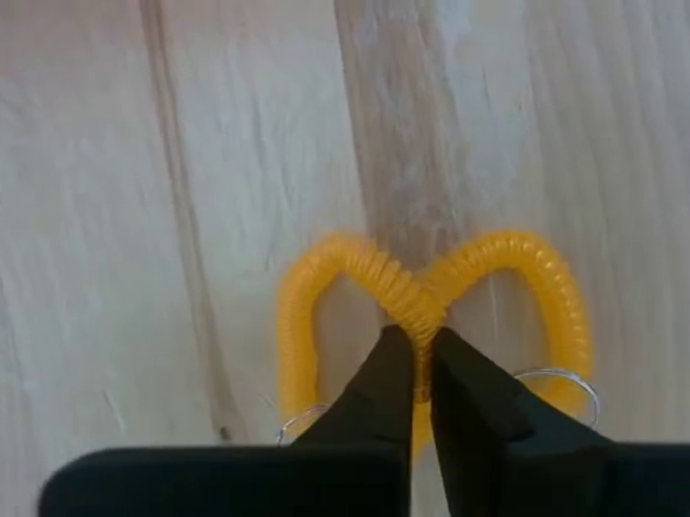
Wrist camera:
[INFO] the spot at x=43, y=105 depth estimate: 4.8 inches.
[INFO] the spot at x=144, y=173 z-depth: 4.8 inches.
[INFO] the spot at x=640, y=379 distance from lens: 4.9 inches.
